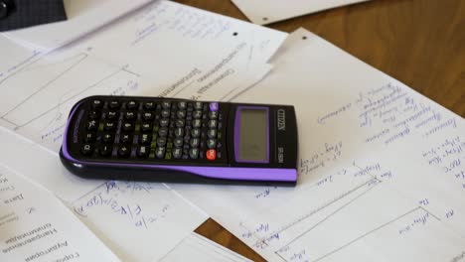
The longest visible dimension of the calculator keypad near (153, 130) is 94 mm.
